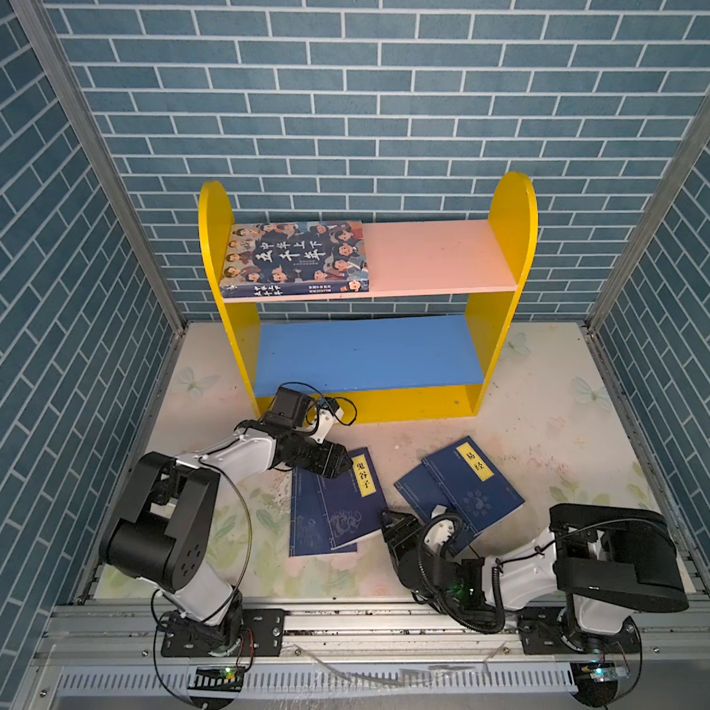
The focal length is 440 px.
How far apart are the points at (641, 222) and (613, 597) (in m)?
0.90
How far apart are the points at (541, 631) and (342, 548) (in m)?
0.37
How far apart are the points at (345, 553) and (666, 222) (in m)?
1.01
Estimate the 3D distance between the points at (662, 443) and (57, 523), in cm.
126.0
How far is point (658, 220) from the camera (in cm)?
100.9
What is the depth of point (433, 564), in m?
0.64
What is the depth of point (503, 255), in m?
0.80
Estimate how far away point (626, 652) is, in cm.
70.8
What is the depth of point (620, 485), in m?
0.94
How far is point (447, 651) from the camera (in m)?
0.74
